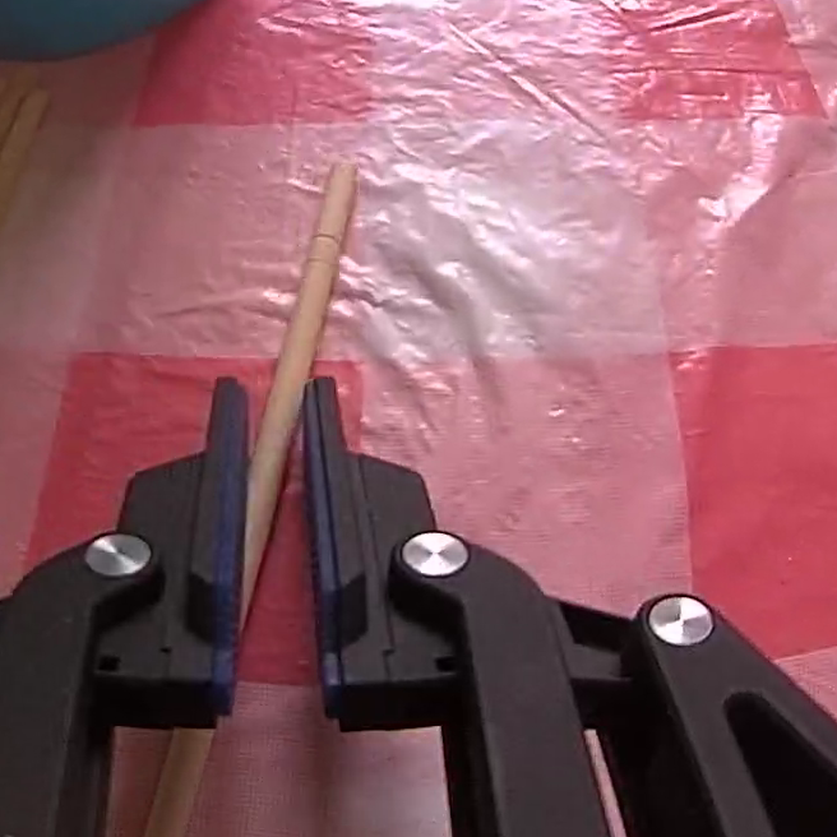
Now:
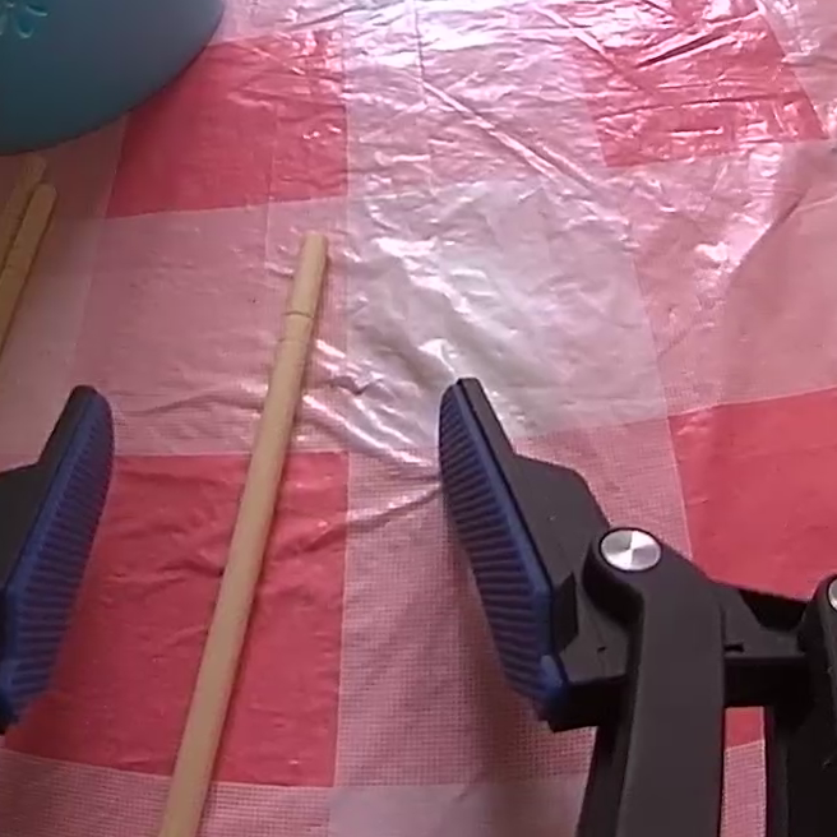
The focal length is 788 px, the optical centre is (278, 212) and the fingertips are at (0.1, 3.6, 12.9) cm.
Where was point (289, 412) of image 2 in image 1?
[316, 325]
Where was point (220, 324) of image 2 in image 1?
[244, 234]
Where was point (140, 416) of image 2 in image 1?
[163, 318]
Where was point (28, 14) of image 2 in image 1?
out of view
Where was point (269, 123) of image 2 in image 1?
[298, 48]
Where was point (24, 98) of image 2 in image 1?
[56, 6]
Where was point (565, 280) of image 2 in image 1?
[576, 217]
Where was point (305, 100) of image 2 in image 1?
[333, 30]
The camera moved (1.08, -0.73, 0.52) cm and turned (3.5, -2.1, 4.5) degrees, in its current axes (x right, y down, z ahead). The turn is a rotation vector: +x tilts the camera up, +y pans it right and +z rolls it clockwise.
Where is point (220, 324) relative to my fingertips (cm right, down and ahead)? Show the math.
Same point in image 1: (244, 234)
Lens distortion: small
Corrected for the turn = (244, 234) rotated by (-3.5, 2.1, -4.5) degrees = (277, 284)
Parallax in x = 277 - 220 = 57 px
Pixels from centre = 277 - 278 = -1 px
Depth = (focal length · move right - pixels from centre · move ahead) / parallax = (788 · 1.08 - (-1) · 0.52) / 57 = (851.04 - (-0.52)) / 57 = 851.56 / 57 = 14.9 cm
Right of the camera = (x - centre x) · depth / focal length = (220 - 278) · 14.9 / 788 = -1.1 cm
Down from the camera = (y - centre y) · depth / focal length = (324 - 212) · 14.9 / 788 = 2.1 cm
Offset = (right, down, depth) - fingertips = (-1.1, 2.1, 14.9) - (0.1, 3.6, 12.9) = (-1.2, -1.5, 2.0) cm
Between the fingers? no
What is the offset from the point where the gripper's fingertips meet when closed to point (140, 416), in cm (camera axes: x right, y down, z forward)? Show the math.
Same point in image 1: (163, 318)
Lens distortion: small
Corrected for the turn = (163, 318) rotated by (-3.5, 2.1, -4.5) degrees = (202, 374)
Parallax in x = 202 - 140 = 62 px
Pixels from centre = 202 - 278 = -76 px
Depth = (focal length · move right - pixels from centre · move ahead) / parallax = (788 · 1.08 - (-76) · 0.52) / 62 = (851.04 - (-39.52)) / 62 = 890.56 / 62 = 14.4 cm
Right of the camera ≈ -2.6 cm
Down from the camera ≈ 3.9 cm
Offset = (right, down, depth) - fingertips = (-2.6, 3.9, 14.4) - (0.1, 3.6, 12.9) = (-2.7, 0.3, 1.5) cm
Between the fingers? maybe
